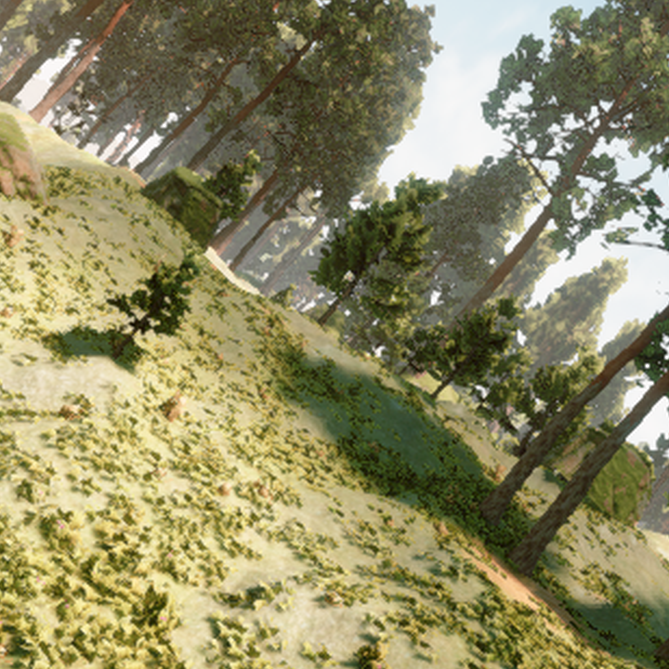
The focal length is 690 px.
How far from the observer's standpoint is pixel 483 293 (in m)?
67.0

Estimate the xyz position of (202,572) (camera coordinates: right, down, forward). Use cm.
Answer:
(-273, 486, 1429)

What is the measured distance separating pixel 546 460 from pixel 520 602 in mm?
20489

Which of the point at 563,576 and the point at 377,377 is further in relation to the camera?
the point at 377,377

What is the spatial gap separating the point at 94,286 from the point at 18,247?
2.83 metres

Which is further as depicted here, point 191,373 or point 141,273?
point 141,273

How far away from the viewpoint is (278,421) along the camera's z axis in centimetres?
2185

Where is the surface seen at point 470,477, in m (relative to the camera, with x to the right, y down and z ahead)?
(5.47, 5.74, 28.37)

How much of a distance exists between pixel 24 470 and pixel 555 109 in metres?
66.3

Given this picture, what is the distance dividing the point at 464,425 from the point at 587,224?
108 feet

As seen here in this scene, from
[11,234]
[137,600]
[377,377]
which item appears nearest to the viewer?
[137,600]

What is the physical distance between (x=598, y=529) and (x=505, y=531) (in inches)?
375

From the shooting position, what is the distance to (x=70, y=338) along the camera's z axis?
20059mm

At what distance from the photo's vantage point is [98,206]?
1183 inches

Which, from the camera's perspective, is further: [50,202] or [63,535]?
[50,202]

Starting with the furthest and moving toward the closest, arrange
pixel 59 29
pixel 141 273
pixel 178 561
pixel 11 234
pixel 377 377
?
pixel 59 29 > pixel 377 377 > pixel 141 273 > pixel 11 234 > pixel 178 561

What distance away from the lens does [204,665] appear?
38.5 ft

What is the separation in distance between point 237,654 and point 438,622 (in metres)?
4.45

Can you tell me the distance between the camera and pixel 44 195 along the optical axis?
2712 centimetres

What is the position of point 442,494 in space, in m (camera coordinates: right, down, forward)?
(3.67, 5.46, 24.05)

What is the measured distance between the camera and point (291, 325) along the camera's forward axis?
31726 mm

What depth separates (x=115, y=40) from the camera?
215 ft

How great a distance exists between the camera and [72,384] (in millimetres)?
17711
